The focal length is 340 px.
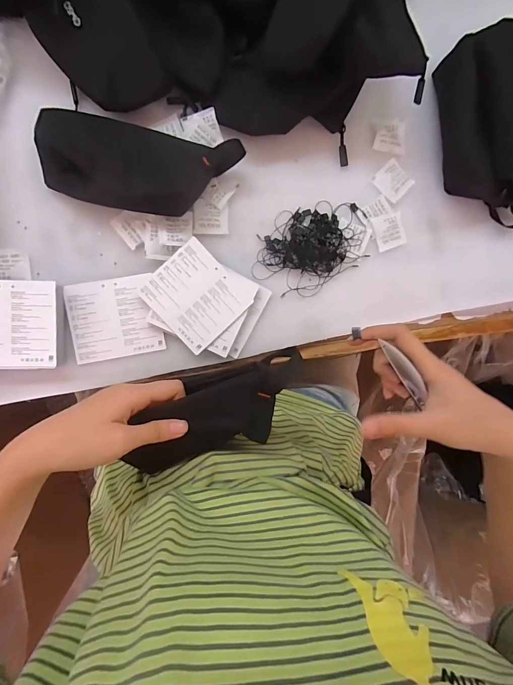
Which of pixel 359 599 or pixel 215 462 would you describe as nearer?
pixel 359 599

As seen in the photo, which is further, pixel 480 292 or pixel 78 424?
pixel 480 292

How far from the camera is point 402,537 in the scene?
61.9cm

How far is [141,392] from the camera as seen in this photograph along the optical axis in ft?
0.947

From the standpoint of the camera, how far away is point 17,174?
37.2cm

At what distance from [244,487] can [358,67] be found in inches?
16.76

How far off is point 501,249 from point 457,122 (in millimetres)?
161

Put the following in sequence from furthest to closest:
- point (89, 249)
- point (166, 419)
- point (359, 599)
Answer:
point (89, 249) > point (166, 419) > point (359, 599)

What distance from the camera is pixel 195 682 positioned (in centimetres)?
17.4

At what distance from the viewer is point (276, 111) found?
1.222ft

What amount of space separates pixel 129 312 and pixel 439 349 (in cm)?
51.3

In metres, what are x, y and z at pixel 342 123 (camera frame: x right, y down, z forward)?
(0.101, -0.257, 0.401)

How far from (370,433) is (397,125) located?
0.370m

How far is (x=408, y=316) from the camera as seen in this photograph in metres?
0.434

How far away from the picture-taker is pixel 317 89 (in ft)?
1.180

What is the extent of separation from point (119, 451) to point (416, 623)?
0.231 meters

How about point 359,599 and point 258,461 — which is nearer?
point 359,599

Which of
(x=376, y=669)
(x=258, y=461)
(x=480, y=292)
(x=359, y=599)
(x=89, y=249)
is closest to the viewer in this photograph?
(x=376, y=669)

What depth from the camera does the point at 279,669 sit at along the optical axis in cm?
18.6

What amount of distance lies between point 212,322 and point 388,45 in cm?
31.9

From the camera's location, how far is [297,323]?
41.1 cm

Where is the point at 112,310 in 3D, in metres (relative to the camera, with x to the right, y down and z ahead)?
(-0.165, -0.037, 0.390)

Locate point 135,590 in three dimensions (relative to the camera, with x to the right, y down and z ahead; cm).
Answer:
(-7.8, 16.1, 22.1)
